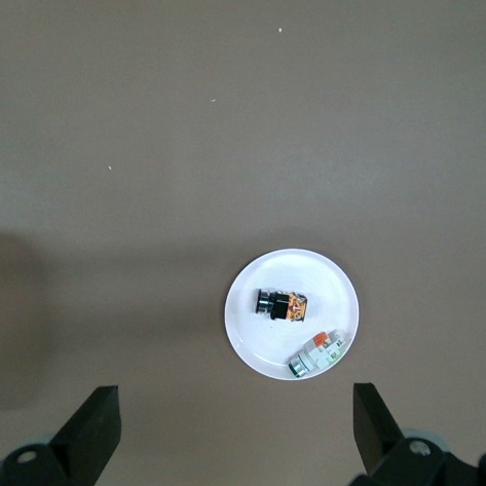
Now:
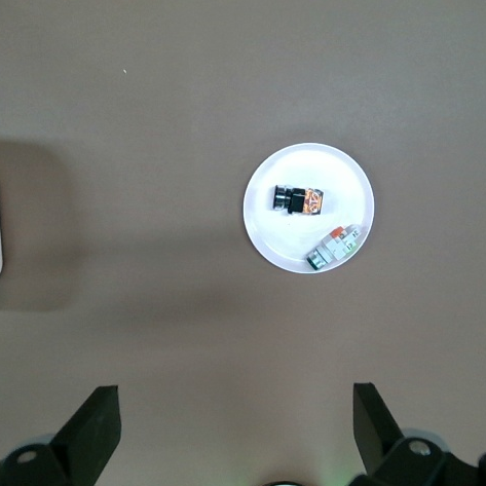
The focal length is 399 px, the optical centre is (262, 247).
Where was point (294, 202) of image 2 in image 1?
[277, 309]
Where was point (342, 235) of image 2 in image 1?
[326, 344]
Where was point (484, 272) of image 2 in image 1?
[470, 381]
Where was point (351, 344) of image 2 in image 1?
[333, 453]
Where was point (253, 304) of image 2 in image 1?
[231, 409]
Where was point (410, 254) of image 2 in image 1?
[395, 361]
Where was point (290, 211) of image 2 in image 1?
[273, 316]
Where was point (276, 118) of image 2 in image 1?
[262, 221]
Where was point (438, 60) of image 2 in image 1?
[423, 171]
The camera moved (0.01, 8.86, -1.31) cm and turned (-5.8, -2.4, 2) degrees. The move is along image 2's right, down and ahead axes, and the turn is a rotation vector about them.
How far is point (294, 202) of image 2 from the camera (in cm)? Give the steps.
Match in image 1: (277, 309)
Lens distortion: small
Corrected for the turn = (277, 309) rotated by (5.8, 2.4, -2) degrees = (295, 267)
Parallax in y = 267 − 202 = 65 px
Pixels from centre = 267 − 247 = 20 px
Depth = (focal length × move down − pixels from centre × move ahead) ÷ parallax = (399 × 8.86 − 20 × (-1.31)) ÷ 65 = (3535.14 − (-26.2)) ÷ 65 = 3561.34 ÷ 65 = 54.8 cm
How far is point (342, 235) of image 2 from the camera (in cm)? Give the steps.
Match in image 1: (326, 344)
Lens distortion: small
Corrected for the turn = (326, 344) rotated by (5.8, 2.4, -2) degrees = (345, 300)
Parallax in y = 300 − 235 = 65 px
Pixels from centre = 300 − 247 = 53 px
Depth = (focal length × move down − pixels from centre × move ahead) ÷ parallax = (399 × 8.86 − 53 × (-1.31)) ÷ 65 = (3535.14 − (-69.43)) ÷ 65 = 3604.57 ÷ 65 = 55.5 cm
